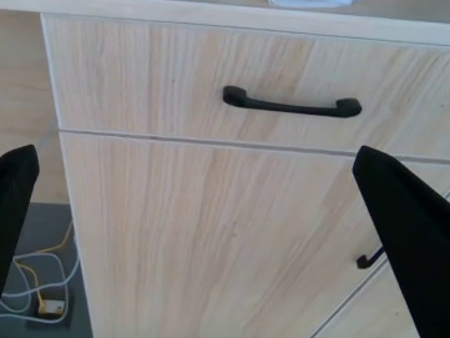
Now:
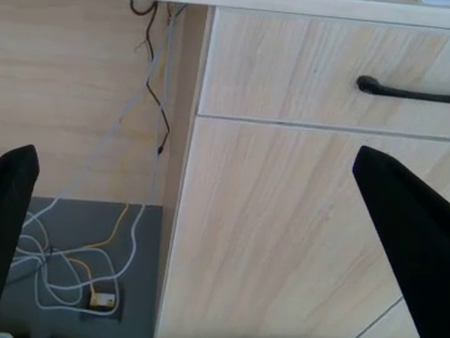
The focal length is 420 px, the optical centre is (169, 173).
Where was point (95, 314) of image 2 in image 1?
[42, 322]
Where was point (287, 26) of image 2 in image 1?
[126, 33]
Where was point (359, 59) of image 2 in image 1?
[219, 67]
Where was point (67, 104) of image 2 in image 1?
[8, 106]
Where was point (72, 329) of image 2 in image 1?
out of view
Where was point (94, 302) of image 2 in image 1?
[42, 309]
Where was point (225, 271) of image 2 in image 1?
[144, 285]
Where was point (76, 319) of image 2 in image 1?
[22, 328]
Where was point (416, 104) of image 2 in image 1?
[296, 115]
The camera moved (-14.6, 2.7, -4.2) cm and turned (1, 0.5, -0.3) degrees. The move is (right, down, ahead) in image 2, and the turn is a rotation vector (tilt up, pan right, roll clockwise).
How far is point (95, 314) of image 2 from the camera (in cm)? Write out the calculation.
Same point in image 1: (42, 322)
Lens distortion: small
Without the rotation = (42, 322) rotated by (-1, -0.5, 0.3) degrees = (36, 330)
Disparity in x = 36 - 95 = -59 px
Pixels from centre = 36 - 169 = -133 px
Depth = (focal length · move right - pixels from centre · move ahead) / disparity = (420 · (-14.6) - (-133) · (-4.2)) / (-59) = (-6132 - 558.6) / (-59) = -6690.6 / (-59) = 113.4 cm
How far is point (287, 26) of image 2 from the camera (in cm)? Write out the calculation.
Same point in image 1: (126, 33)
Lens distortion: small
Without the rotation = (126, 33) rotated by (-1, -0.5, 0.3) degrees = (123, 41)
Disparity in x = 123 - 287 = -164 px
Pixels from centre = 123 - 169 = -46 px
Depth = (focal length · move right - pixels from centre · move ahead) / disparity = (420 · (-14.6) - (-46) · (-4.2)) / (-164) = (-6132 - 193.2) / (-164) = -6325.2 / (-164) = 38.6 cm
